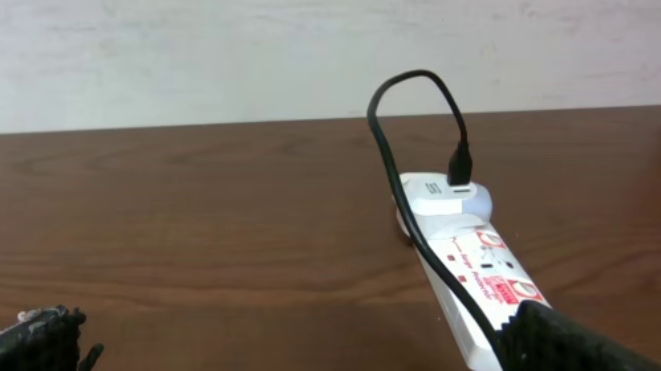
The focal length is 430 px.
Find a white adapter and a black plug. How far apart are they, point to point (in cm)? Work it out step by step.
White adapter: at (451, 210), depth ≈ 32.6 cm
Black plug: at (461, 166), depth ≈ 34.0 cm
Gap across the image ≈ 3.6 cm
Depth gap = 34.0 − 32.6 = 1.4 cm
Distance = √(gap across the image² + depth gap²) = √(3.6² + 1.4²) = 3.9 cm
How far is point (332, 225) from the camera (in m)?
0.402
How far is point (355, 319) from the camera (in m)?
0.307
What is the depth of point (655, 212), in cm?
39.7
